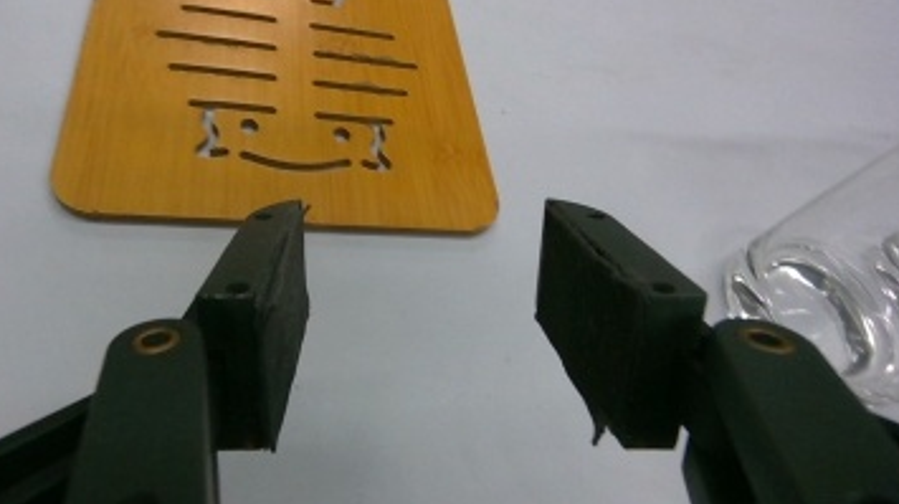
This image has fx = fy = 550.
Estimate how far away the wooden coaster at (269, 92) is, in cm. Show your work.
Physical span ≈ 14.0 cm
Edge pixels: (79, 64), (466, 81)
Apparent span = √((466 - 79)² + (81 - 64)²) = 387 px
Distance = focal length · physical span / apparent span = 550 · 14.0 / 387 = 19.9 cm
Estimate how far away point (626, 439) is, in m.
0.076
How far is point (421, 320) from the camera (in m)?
0.165
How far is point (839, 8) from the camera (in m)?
0.364
